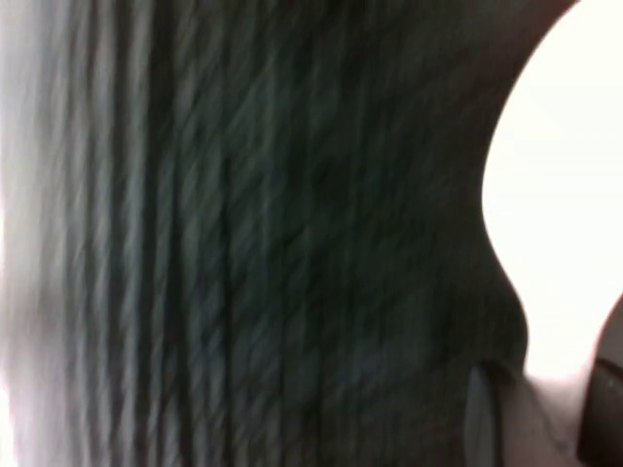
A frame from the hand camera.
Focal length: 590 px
So how far is pixel (602, 406) from pixel (475, 401), in metres?
Answer:
0.022 meters
How far is pixel (602, 406) from me, looking through this camera, in metres?
Answer:
0.107 meters
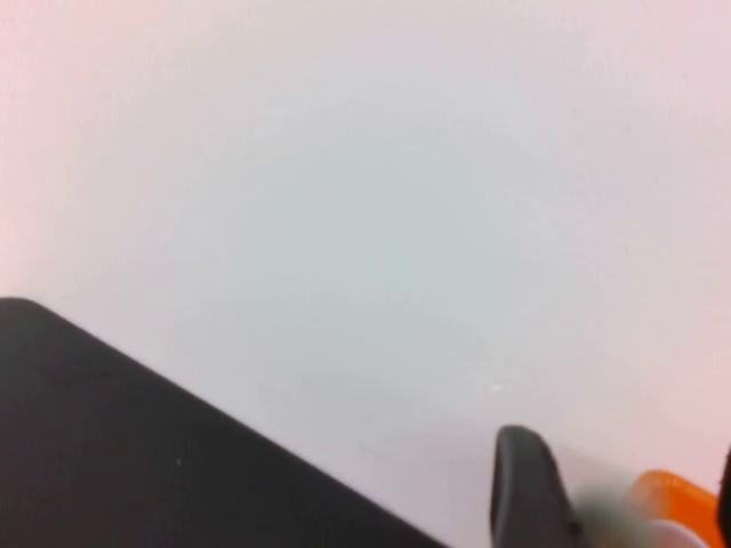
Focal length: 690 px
So how far is pixel (585, 264) from pixel (655, 153), in metres?
Answer:
0.054 meters
How far is pixel (442, 441) from me, looking through this camera, in metres?
Answer:
0.378 meters
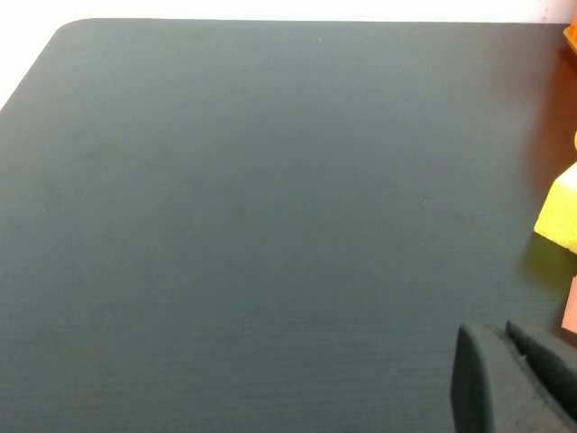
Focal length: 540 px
So how far is pixel (122, 289) from pixel (209, 395), in metres?
Answer:
0.081 meters
How far is pixel (17, 417) from me, looking through this camera, in metres?
Answer:
0.235 meters
